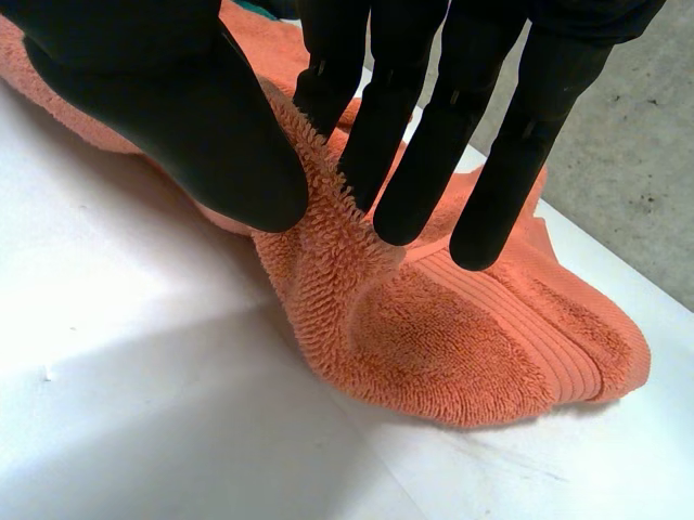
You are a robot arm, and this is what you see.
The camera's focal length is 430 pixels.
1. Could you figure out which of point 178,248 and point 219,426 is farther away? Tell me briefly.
I think point 178,248.
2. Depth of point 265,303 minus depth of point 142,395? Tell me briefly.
About 4.7 centimeters further away.
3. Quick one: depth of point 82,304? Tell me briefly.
I'd estimate 14.4 centimeters.
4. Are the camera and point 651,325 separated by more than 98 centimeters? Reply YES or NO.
NO
